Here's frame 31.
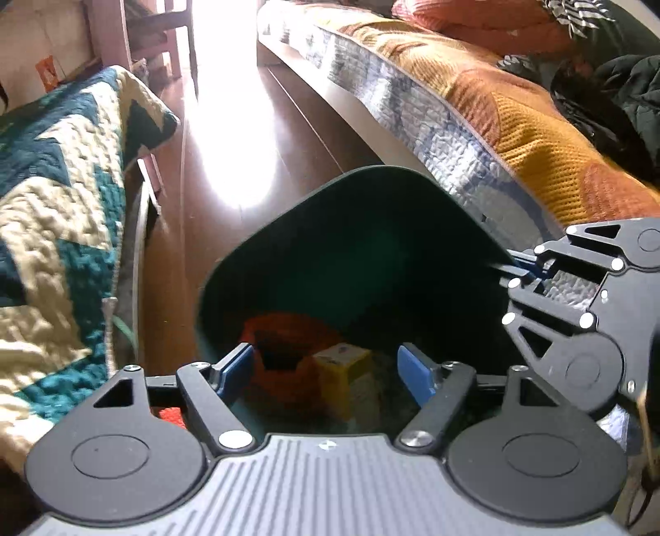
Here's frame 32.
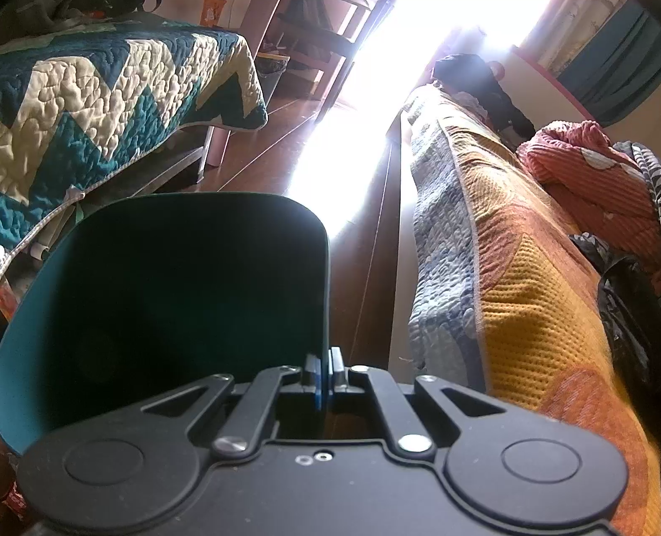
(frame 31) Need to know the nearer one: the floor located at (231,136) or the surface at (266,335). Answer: the surface at (266,335)
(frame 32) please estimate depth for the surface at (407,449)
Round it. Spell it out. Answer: five centimetres
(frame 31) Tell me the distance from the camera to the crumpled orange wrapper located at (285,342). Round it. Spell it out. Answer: twenty-eight centimetres
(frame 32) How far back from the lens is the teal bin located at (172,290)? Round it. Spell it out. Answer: twenty centimetres
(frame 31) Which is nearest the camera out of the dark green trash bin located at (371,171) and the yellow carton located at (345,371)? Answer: the dark green trash bin
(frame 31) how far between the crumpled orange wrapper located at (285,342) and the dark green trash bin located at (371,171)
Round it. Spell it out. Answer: seventeen centimetres
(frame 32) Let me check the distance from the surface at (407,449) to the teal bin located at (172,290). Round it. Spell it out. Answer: nineteen centimetres
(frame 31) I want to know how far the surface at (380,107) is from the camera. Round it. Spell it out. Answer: forty-six centimetres
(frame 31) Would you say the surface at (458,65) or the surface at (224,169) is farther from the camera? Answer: the surface at (224,169)
